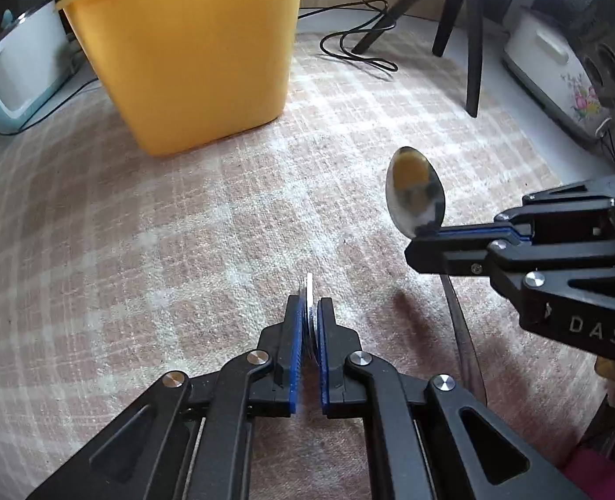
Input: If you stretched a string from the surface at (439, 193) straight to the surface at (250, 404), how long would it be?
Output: About 11 cm.
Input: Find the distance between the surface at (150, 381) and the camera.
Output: About 11 cm.
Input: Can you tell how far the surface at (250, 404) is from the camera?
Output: About 7 cm.
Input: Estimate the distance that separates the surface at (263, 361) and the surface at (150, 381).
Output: About 9 cm.
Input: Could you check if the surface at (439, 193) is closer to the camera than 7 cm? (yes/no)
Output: No.
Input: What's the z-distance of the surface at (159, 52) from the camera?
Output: About 9 cm.
